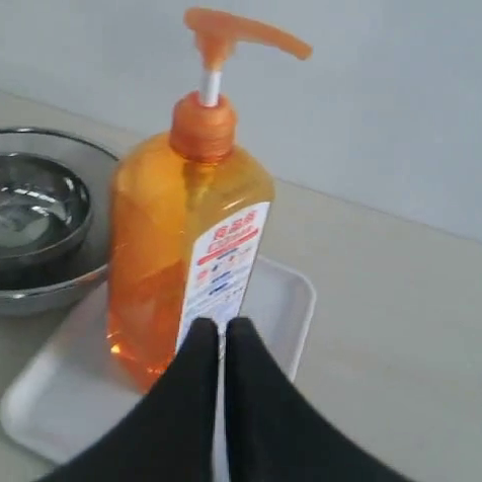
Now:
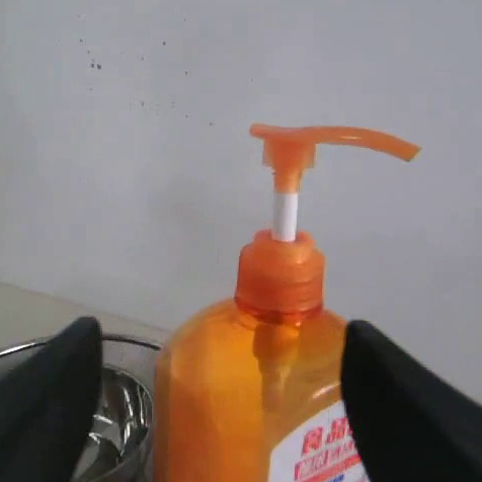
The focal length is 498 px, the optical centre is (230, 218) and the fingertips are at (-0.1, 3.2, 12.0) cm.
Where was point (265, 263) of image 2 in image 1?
[193, 122]
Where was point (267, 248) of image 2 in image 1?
[195, 112]
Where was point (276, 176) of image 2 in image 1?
[204, 58]
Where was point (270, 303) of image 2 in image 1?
[195, 151]
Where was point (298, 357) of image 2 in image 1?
[213, 185]
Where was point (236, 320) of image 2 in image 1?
[169, 157]
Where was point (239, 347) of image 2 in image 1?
[171, 175]
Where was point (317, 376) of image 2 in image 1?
[226, 197]
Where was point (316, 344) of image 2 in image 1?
[227, 176]
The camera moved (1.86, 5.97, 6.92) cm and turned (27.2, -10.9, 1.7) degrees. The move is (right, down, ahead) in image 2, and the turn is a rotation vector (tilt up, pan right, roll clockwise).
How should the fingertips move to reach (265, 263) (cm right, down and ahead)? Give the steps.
Same point in image 1: (193, 122)
Lens distortion: small
Corrected for the turn = (193, 122) rotated by (-27.2, 10.9, -1.7) degrees = (291, 364)
Disparity in y = 364 − 263 = 101 px
Pixels from centre = 364 − 218 = 146 px
Depth = (focal length × move down − pixels from centre × move ahead) / disparity = (498 × 5.97 − 146 × 6.92) / 101 = (2973.06 − 1010.32) / 101 = 1962.74 / 101 = 19.4 cm
Right of the camera = (x − centre x) × depth / focal length = (265 − 230) × 19.4 / 498 = 1.4 cm
Down from the camera = (y − centre y) × depth / focal length = (263 − 218) × 19.4 / 498 = 1.8 cm
From the fingertips = (right, down, depth) − fingertips = (1.4, 1.8, 19.4) − (-0.1, 3.2, 12.0) = (1.5, -1.4, 7.4) cm
Would closing now pinch that exact spot? no
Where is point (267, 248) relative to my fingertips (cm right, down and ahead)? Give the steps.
Same point in image 1: (195, 112)
Lens distortion: small
Corrected for the turn = (195, 112) rotated by (-27.2, 10.9, -1.7) degrees = (293, 354)
Disparity in y = 354 − 248 = 106 px
Pixels from centre = 354 − 218 = 136 px
Depth = (focal length × move down − pixels from centre × move ahead) / disparity = (498 × 5.97 − 136 × 6.92) / 106 = (2973.06 − 941.12) / 106 = 2031.94 / 106 = 19.2 cm
Right of the camera = (x − centre x) × depth / focal length = (267 − 230) × 19.2 / 498 = 1.4 cm
Down from the camera = (y − centre y) × depth / focal length = (248 − 218) × 19.2 / 498 = 1.2 cm
From the fingertips = (right, down, depth) − fingertips = (1.4, 1.2, 19.2) − (-0.1, 3.2, 12.0) = (1.5, -2.0, 7.2) cm
Would closing now pinch that exact spot? no
